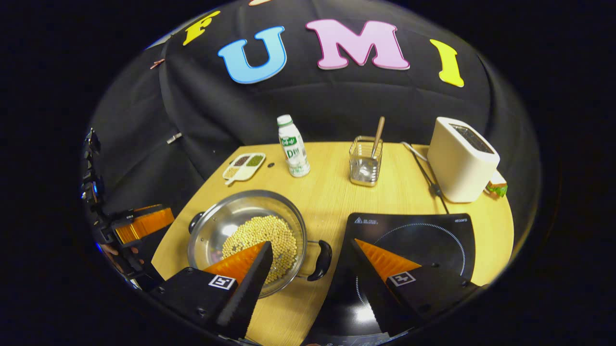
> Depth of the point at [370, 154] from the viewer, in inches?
16 in.
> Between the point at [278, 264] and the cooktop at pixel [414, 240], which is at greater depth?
The point at [278, 264].
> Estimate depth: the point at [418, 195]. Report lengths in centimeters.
33 cm.
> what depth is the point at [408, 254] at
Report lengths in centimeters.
19 cm.
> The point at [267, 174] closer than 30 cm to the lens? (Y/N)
N.
